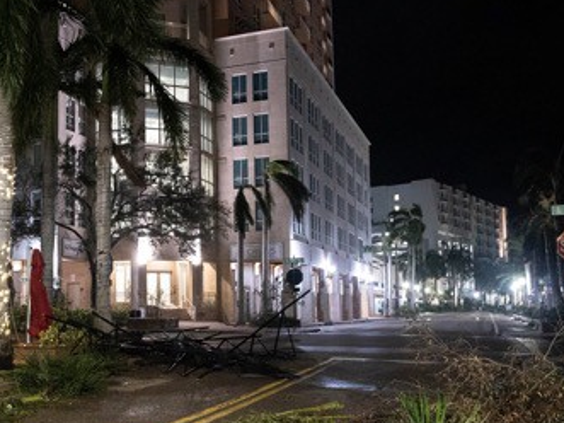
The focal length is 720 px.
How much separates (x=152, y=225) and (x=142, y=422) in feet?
89.3

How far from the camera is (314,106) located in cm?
7001

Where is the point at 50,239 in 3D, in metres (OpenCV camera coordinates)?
(-6.53, 0.78, 19.72)

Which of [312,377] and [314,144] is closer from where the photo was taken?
[312,377]

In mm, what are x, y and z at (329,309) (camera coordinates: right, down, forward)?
(4160, 9055, 68303)

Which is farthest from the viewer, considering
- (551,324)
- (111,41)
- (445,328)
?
(445,328)

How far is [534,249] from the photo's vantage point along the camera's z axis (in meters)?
79.0

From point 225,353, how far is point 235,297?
132 feet

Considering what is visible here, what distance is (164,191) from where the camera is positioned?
35.3 metres

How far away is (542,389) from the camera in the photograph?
7919mm

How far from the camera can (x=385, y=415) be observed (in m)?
8.89

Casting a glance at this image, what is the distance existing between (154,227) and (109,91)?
56.2ft

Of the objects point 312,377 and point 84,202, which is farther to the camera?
point 84,202

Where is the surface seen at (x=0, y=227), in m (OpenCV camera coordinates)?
(-5.42, 0.30, 13.33)

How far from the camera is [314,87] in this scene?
7053 centimetres

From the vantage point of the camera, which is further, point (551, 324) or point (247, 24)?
point (247, 24)

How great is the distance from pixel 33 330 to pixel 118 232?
21.2 meters

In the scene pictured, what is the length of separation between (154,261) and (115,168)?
1577cm

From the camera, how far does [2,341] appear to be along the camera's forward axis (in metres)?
12.9

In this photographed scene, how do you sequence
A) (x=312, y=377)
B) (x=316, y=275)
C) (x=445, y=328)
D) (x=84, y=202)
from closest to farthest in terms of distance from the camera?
(x=312, y=377), (x=84, y=202), (x=445, y=328), (x=316, y=275)

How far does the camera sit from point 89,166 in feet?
100.0

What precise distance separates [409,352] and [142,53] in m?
11.1

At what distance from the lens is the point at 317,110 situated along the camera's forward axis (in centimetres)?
7167
